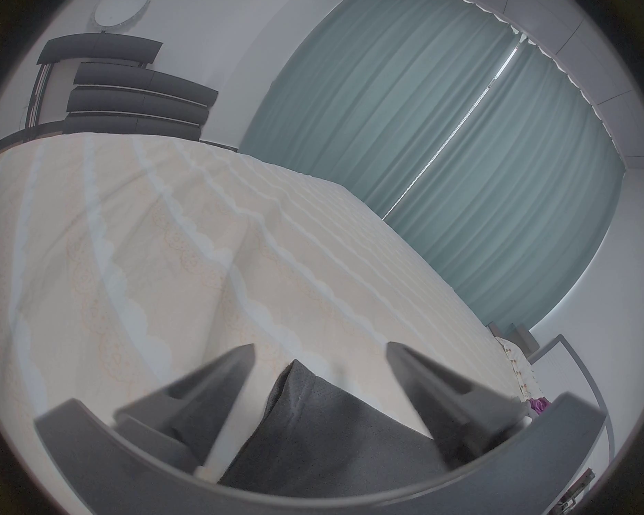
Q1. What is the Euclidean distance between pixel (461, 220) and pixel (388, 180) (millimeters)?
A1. 593 millimeters

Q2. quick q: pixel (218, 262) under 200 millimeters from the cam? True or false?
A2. true

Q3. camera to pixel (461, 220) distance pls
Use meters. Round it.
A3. 1.04 meters

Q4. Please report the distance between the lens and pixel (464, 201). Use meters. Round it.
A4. 1.00 meters

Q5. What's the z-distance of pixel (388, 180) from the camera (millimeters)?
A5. 1187 millimeters

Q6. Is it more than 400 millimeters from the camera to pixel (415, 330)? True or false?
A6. false

